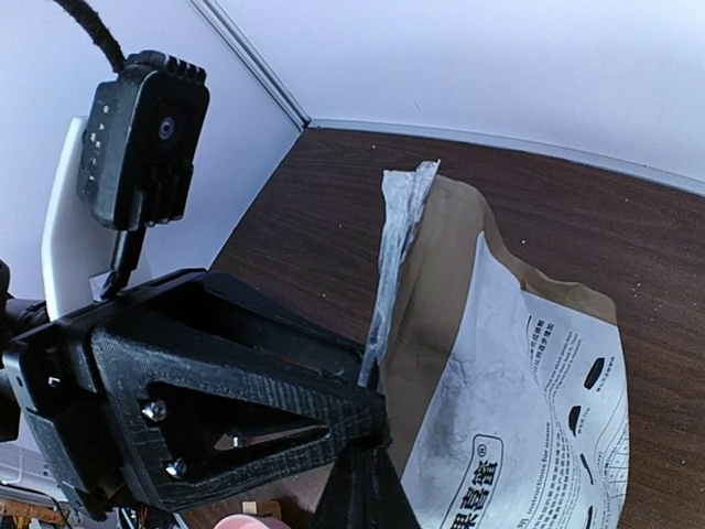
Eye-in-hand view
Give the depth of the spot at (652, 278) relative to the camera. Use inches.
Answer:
12.4
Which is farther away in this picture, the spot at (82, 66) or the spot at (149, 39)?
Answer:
spot at (149, 39)
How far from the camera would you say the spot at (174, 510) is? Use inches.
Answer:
3.5
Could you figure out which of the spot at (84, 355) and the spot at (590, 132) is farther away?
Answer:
spot at (590, 132)
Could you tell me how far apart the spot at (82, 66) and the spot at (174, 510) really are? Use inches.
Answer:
25.5
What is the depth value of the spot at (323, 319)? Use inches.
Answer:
19.3
